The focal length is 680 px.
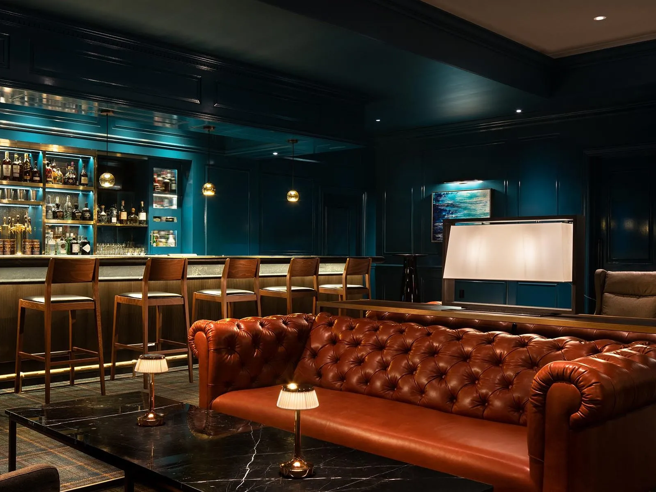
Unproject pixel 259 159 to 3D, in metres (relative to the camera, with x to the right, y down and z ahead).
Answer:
(-1.07, -1.35, 10.57)

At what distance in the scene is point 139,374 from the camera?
595cm

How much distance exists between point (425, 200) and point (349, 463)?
7.99 meters

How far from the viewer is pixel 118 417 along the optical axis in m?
2.88

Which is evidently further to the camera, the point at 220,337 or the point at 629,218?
the point at 629,218

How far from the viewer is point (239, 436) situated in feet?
8.52

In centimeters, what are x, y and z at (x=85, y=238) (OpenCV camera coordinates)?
(-318, -10, 891)

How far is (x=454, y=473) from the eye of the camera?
2.39 metres

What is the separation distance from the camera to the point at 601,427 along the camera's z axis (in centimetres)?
227

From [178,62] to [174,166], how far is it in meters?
3.62

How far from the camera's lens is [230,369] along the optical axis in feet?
11.4

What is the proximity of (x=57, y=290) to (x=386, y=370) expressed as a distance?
3500 millimetres

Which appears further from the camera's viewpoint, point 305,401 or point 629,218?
point 629,218

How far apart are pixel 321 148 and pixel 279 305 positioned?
2433 mm

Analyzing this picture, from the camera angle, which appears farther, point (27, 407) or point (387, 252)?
point (387, 252)

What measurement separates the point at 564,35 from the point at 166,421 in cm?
578

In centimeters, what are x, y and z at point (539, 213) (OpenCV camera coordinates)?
(276, -43, 888)

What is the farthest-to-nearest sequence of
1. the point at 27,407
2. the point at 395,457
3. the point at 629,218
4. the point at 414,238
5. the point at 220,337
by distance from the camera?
the point at 414,238
the point at 629,218
the point at 27,407
the point at 220,337
the point at 395,457

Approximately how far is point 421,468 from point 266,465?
0.51 meters

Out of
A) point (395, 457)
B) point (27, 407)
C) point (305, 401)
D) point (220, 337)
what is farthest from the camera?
point (27, 407)

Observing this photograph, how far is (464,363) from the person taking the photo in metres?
3.07

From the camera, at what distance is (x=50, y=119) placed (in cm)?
832

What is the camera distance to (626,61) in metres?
7.17
